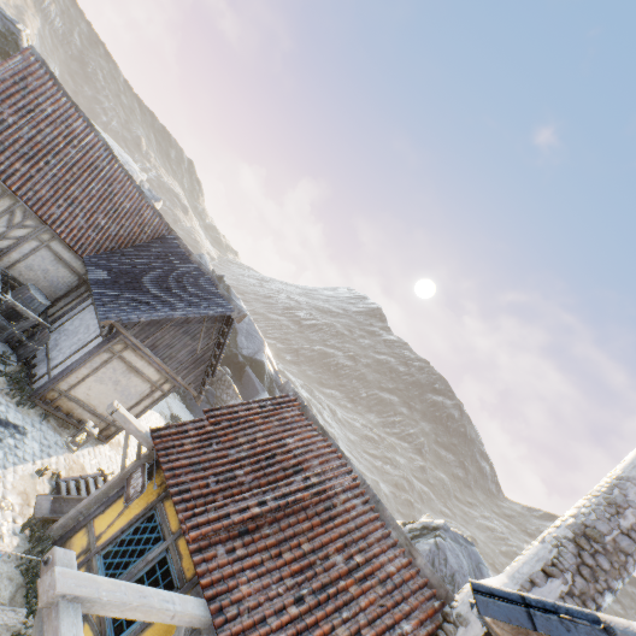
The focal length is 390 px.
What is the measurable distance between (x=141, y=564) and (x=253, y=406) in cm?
378

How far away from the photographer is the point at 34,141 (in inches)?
454

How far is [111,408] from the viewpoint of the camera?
7457mm

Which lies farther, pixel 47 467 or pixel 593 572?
pixel 47 467

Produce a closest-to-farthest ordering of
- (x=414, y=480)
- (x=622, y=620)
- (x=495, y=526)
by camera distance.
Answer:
(x=622, y=620) → (x=414, y=480) → (x=495, y=526)

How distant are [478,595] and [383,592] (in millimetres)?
5701

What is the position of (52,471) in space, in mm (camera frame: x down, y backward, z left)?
(3715, -9211, 6478)

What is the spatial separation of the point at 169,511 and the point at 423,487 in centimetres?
7732

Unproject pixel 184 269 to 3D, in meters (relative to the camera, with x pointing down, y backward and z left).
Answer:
(-1.82, -13.94, 4.96)

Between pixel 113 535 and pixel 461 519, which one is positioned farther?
pixel 461 519

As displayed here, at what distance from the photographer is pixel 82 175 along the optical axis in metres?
13.0

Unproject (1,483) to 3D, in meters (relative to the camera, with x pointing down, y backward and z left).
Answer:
(3.39, -7.74, 6.51)

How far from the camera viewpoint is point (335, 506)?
7.87 metres

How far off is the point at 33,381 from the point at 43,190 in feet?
19.6

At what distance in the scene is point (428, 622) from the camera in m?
6.53

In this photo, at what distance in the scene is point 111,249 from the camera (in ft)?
45.9

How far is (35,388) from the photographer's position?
1051cm

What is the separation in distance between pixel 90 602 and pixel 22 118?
13475mm

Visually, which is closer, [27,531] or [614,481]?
[614,481]

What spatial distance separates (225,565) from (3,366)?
8.63m

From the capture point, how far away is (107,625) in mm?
6389

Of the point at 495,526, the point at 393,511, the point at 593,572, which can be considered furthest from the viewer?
the point at 495,526

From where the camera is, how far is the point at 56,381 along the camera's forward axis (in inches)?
414
